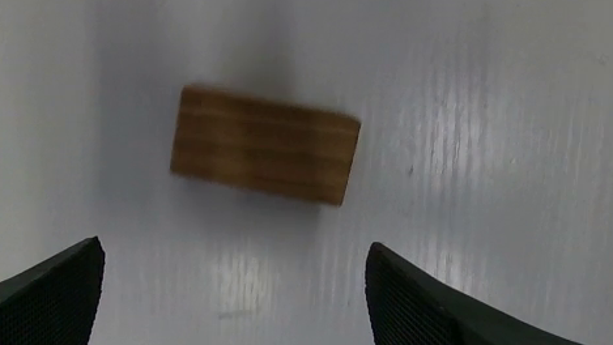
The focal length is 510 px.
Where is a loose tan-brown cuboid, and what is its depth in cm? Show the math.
Position in the image: (264, 141)
Opposite edges: (175, 128), (351, 162)
Size in the image = √((351 - 175)² + (162 - 128)²) = 179 px
Actual size ≈ 5.9 cm
Distance from the camera = focal length · actual size / size in the image = 510 · 5.9 / 179 = 16.8 cm
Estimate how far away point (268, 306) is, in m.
0.197
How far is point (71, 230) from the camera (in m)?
0.193
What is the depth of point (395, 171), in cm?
18.2
